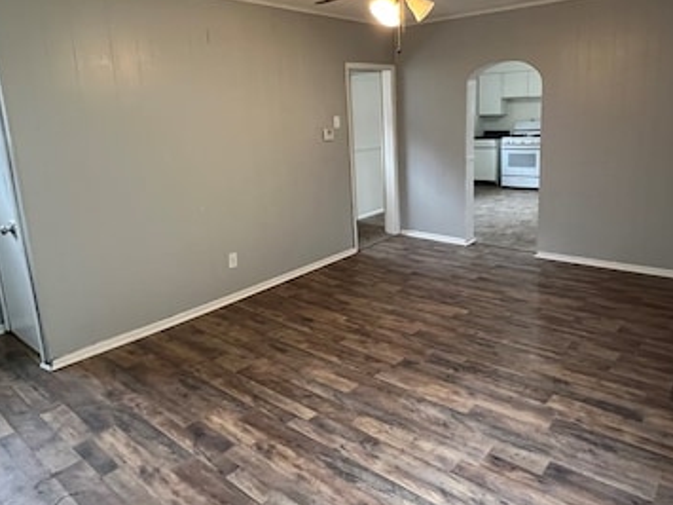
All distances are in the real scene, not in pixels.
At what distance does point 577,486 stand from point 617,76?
3.58 meters

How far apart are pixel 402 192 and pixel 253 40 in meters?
2.65

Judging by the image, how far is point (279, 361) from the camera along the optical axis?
10.8ft

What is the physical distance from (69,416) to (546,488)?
8.35 feet

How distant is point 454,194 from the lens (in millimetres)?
5427

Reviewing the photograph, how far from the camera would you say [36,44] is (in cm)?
298

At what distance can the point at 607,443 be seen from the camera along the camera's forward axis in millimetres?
2289

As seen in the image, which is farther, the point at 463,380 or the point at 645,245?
the point at 645,245

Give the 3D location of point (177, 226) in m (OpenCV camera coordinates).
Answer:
(-1.24, -0.23, 3.87)

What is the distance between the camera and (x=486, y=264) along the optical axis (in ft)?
15.8

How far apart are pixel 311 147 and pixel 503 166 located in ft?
16.6

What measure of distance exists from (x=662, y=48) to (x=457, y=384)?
133 inches

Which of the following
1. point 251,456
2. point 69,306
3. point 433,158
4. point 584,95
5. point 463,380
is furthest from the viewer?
point 433,158

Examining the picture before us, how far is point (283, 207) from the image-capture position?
4636 millimetres

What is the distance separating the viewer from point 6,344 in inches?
151

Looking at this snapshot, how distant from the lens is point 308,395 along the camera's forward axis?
9.52 feet

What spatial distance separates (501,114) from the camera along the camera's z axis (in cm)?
881

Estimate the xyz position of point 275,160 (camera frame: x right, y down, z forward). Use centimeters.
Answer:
(-55, -90, 446)

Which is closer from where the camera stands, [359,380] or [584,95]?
[359,380]

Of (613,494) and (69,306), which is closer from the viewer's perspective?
(613,494)

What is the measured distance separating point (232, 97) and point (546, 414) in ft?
10.9

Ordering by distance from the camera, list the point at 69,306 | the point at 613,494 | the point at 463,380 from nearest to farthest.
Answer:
1. the point at 613,494
2. the point at 463,380
3. the point at 69,306

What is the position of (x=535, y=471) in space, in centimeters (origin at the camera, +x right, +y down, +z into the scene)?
(92, 98, 218)
